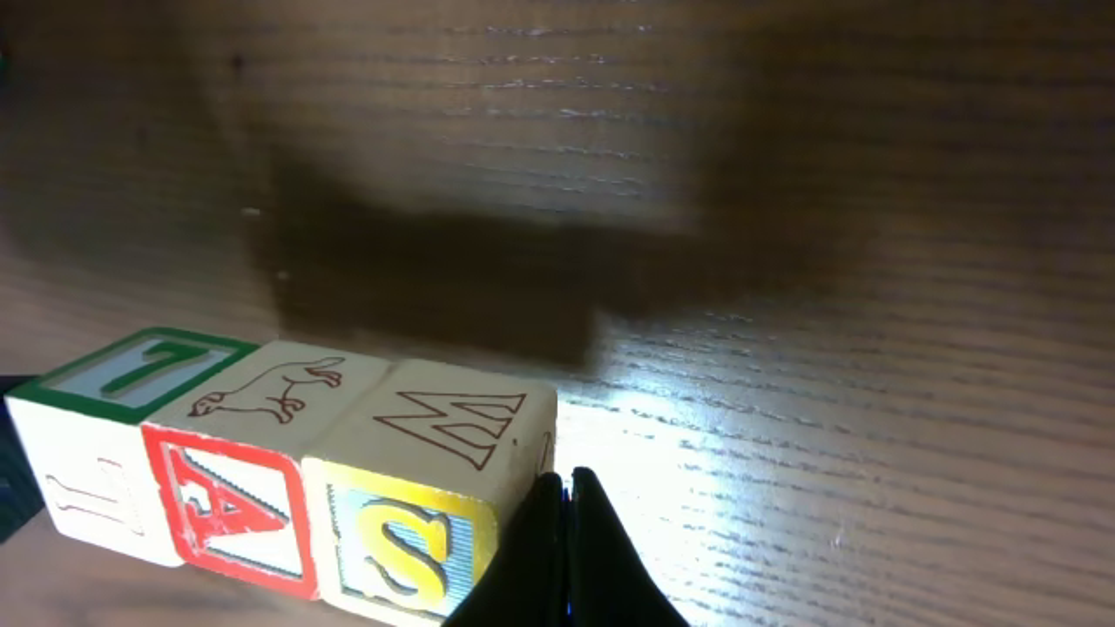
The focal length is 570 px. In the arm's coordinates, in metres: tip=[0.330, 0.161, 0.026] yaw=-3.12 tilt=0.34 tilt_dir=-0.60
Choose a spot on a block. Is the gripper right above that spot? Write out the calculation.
Block: at (420, 471)
Spot straight below the gripper: (598, 426)
Error right in the image ≈ -0.014 m
Error up in the image ≈ 0.015 m, ignoring height (the point only appears below the landing spot because of the viewpoint)
Image right, in the arm's axes = (cos(yaw), sin(yaw)) = (cos(-3.12), sin(-3.12)) = (-1.000, -0.022)
Image up, in the arm's axes = (-sin(yaw), cos(yaw)) = (0.022, -1.000)
Move = error right · image right + error up · image up = -0.014 · (-1.000, -0.022) + 0.015 · (0.022, -1.000) = (0.014, -0.015) m
New position = tip + move = (0.330, 0.161) + (0.014, -0.015) = (0.344, 0.146) m
Length of the move = √(0.014² + (-0.015)²) = 0.021 m
Lined up (within 0.02 m)? 0.021 ≥ 0.02, so no
